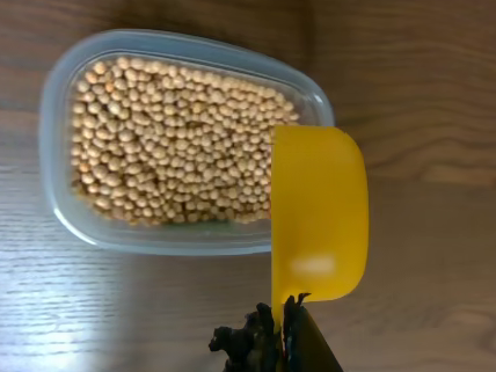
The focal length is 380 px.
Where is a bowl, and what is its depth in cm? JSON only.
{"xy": [213, 238], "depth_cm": 23.7}
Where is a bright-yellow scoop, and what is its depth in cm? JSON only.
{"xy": [319, 174], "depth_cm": 10.6}
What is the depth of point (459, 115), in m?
0.359
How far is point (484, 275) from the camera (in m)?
0.455
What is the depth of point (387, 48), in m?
0.309
